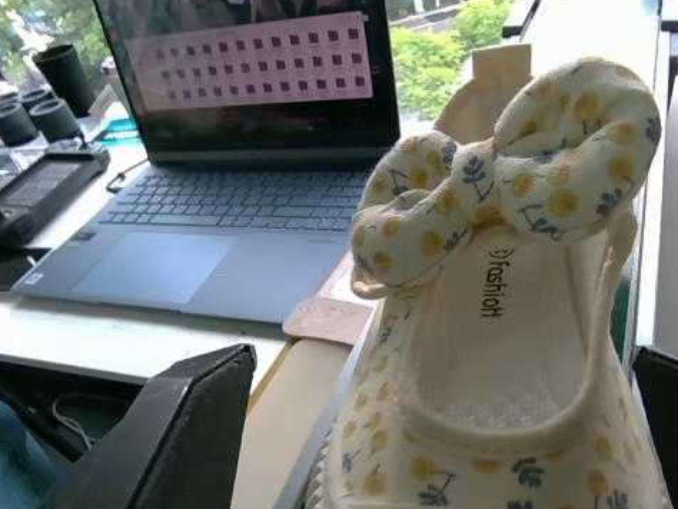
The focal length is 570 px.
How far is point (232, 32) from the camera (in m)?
0.542
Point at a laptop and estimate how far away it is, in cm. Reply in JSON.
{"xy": [261, 92], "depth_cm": 56.7}
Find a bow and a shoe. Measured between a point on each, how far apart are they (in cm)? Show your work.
Bow: at (562, 165), depth ≈ 9.8 cm
Shoe: at (487, 499), depth ≈ 9.4 cm
Difference across the image ≈ 5.9 cm
Depth difference = 9.8 - 9.4 = 0.4 cm
Straight-line distance = sqrt(difference across the image^2 + depth difference^2) = sqrt(5.9^2 + 0.4^2) = 5.9 cm
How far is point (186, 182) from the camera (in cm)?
61.3
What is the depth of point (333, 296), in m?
0.385
